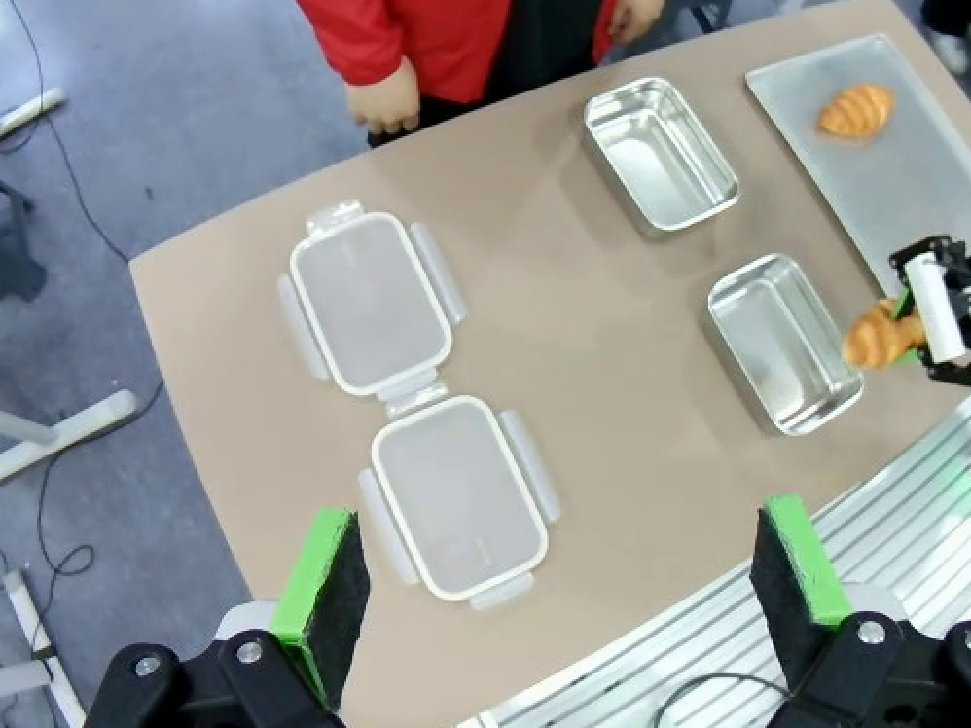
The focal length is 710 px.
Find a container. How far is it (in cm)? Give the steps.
Pixel: (662, 164)
Edge pixels: (614, 90), (699, 220)
Size in the image = sqrt((699 - 614)**2 + (220 - 90)**2) = 155 px
Physical size ~ 18.4 cm
Distance = focal length * physical size / size in the image = 710 * 18.4 / 155 = 84.3 cm
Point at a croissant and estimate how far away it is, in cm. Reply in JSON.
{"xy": [857, 115], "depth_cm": 86.8}
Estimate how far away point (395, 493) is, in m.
0.674
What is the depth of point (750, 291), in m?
0.795
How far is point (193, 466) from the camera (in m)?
1.468
